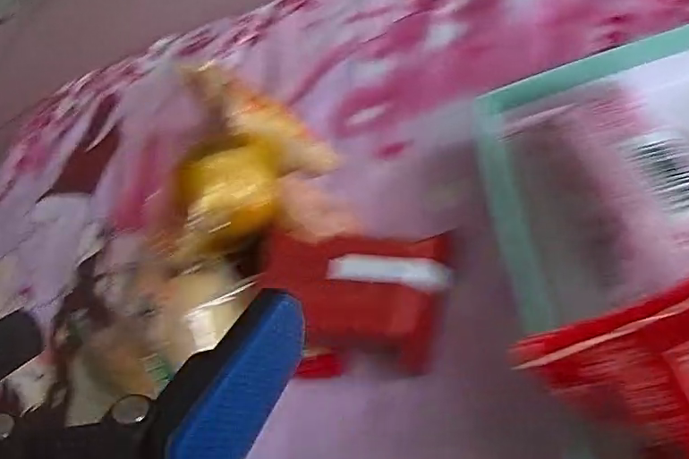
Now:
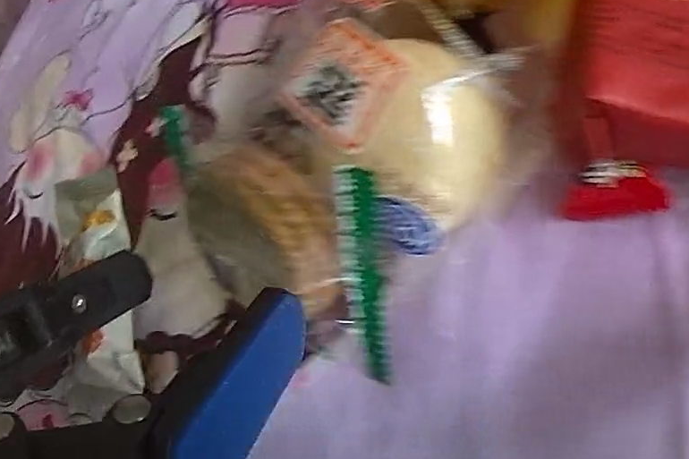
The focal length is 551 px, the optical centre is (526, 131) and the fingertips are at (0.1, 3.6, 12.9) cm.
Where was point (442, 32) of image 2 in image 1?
[212, 267]
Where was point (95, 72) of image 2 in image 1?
[35, 271]
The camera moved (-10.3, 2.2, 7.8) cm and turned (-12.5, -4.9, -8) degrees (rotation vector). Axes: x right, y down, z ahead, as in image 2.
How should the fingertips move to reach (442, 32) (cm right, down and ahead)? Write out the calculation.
Same point in image 1: (212, 267)
Lens distortion: too large to triangulate
Depth ~ 13.8 cm
Right of the camera = (x - centre x) * depth / focal length = (442 - 526) * 13.8 / 551 = -2.1 cm
Down from the camera = (y - centre y) * depth / focal length = (32 - 131) * 13.8 / 551 = -2.5 cm
Offset = (right, down, depth) - fingertips = (-2.1, -2.5, 13.8) - (0.1, 3.6, 12.9) = (-2.2, -6.1, 0.9) cm
Between the fingers? no
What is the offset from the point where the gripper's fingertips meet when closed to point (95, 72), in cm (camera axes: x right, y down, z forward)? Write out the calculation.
Same point in image 1: (35, 271)
Lens distortion: too large to triangulate
Depth ~ 22.4 cm
Right of the camera ~ -22.8 cm
Down from the camera ~ -3.1 cm
Offset = (right, down, depth) - fingertips = (-22.8, -3.1, 22.4) - (0.1, 3.6, 12.9) = (-22.9, -6.7, 9.5) cm
Between the fingers? no
